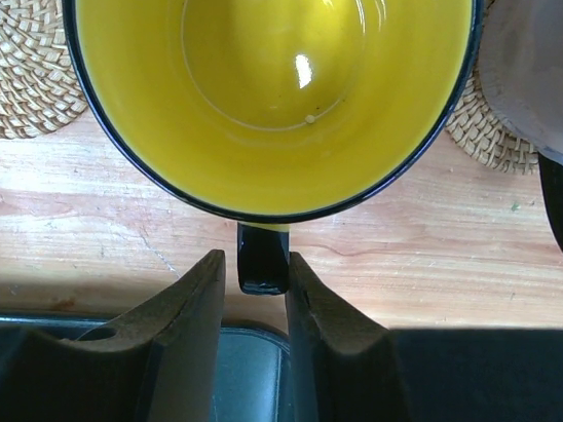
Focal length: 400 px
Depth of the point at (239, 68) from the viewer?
About 0.166 m.
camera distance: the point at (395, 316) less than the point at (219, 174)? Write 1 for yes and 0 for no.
0
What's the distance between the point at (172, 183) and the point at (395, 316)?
About 0.172 m.
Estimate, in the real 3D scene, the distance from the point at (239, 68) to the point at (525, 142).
About 0.133 m.
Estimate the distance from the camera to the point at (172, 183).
About 0.097 m.
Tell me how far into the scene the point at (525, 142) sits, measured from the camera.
About 0.184 m.
